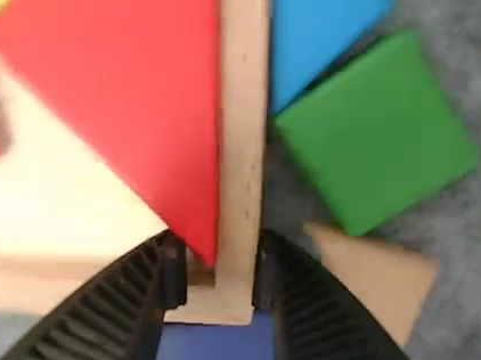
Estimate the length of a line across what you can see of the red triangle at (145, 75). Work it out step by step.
Physical size ~ 4.5 cm
Endpoints: (18, 75), (218, 76)
Size in pixels = sqrt((218 - 18)**2 + (76 - 75)**2) = 200 px
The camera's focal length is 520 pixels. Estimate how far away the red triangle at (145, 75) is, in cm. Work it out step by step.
Distance = focal length * physical size / size in pixels = 520 * 4.5 / 200 = 11.7 cm
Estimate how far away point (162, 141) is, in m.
0.119
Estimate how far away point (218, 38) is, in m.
0.113
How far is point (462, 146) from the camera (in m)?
0.118
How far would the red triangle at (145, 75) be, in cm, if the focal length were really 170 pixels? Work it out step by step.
Distance = focal length * physical size / size in pixels = 170 * 4.5 / 200 = 3.8 cm
